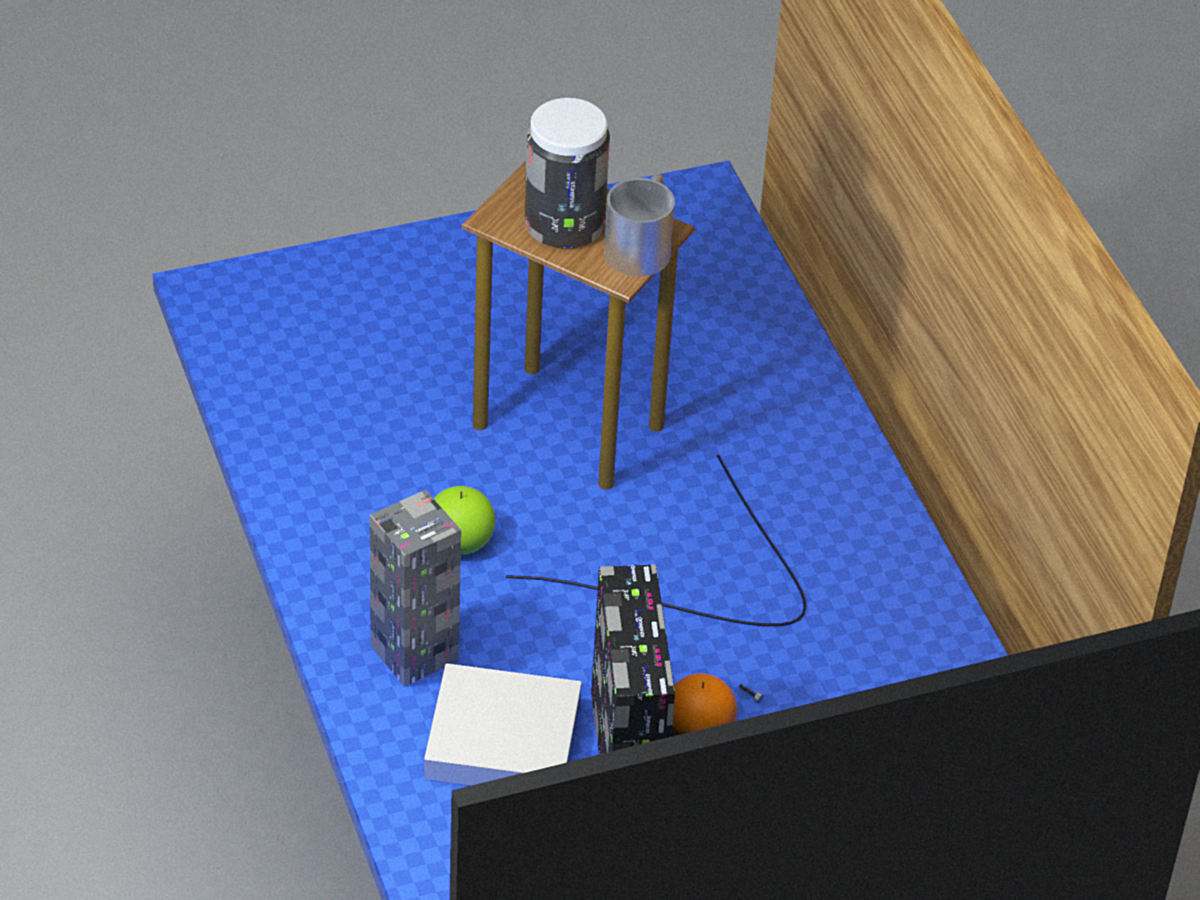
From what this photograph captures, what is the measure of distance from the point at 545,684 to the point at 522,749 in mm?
93

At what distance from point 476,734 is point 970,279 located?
0.749 meters

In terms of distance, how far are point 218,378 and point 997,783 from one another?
1183mm

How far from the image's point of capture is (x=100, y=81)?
5570 mm

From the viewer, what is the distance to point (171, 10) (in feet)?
18.727

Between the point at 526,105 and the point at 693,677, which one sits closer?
the point at 693,677

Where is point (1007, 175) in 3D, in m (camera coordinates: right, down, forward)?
(0.431, -0.290, 3.615)

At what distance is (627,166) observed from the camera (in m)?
5.478

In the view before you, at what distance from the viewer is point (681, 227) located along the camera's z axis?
3.752m

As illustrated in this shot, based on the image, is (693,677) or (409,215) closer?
(693,677)

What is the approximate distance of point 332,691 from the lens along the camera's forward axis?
366.9cm

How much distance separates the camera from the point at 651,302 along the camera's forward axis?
13.524 feet

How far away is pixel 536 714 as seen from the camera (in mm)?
3614

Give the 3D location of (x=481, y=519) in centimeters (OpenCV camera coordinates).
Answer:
(-13.1, 7.7, 377.6)

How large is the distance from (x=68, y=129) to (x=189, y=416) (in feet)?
2.259

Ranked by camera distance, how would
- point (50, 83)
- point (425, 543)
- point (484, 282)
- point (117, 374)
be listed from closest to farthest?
point (425, 543)
point (484, 282)
point (117, 374)
point (50, 83)

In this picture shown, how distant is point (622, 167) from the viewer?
215.58 inches
